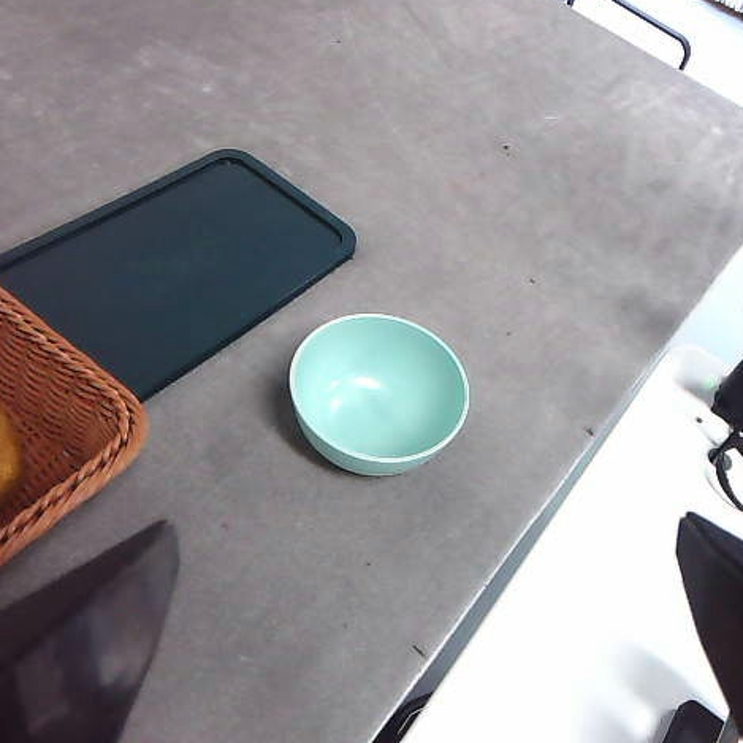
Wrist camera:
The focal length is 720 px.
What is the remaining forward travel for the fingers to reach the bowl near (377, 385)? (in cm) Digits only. 37.9
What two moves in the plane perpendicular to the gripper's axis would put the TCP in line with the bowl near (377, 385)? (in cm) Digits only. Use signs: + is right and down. [-4.0, 12.7]
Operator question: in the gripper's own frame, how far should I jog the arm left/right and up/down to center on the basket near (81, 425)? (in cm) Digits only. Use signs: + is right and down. [-21.0, 11.5]
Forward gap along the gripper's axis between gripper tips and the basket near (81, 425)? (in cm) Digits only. 28.7
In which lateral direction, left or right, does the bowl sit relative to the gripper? left
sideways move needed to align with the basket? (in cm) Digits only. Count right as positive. -21.0
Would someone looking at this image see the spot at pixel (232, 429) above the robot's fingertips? yes
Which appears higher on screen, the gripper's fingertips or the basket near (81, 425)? the basket near (81, 425)
